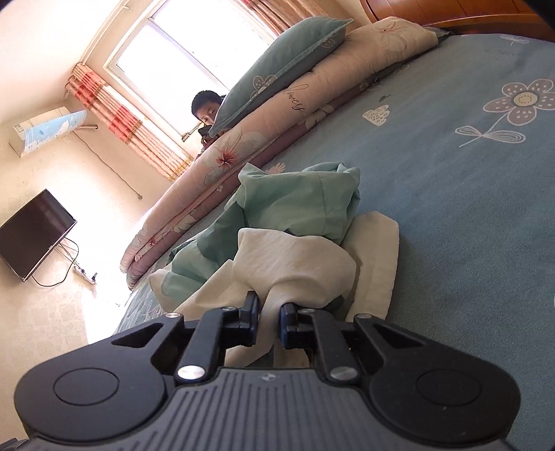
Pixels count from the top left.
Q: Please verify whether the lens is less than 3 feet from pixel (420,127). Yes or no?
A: yes
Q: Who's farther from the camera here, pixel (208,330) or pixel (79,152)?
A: pixel (79,152)
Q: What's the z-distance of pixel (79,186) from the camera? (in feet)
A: 6.3 feet
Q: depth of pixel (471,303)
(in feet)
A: 0.5 feet
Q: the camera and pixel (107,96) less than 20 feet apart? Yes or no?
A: yes
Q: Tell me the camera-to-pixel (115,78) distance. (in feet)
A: 6.7 feet
